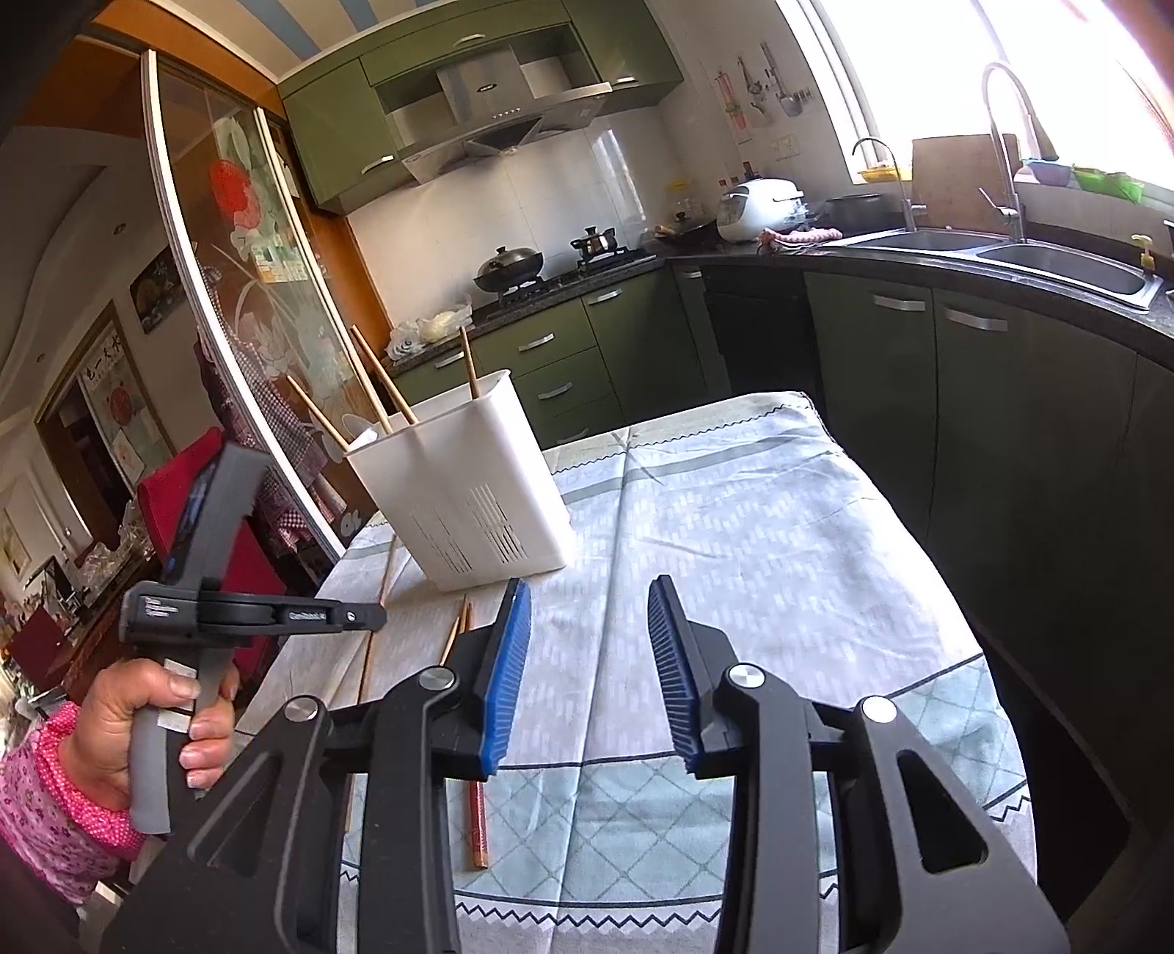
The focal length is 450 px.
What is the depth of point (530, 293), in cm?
183.2
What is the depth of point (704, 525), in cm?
35.2
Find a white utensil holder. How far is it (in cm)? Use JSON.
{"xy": [462, 485], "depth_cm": 32.9}
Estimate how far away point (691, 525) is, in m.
0.357
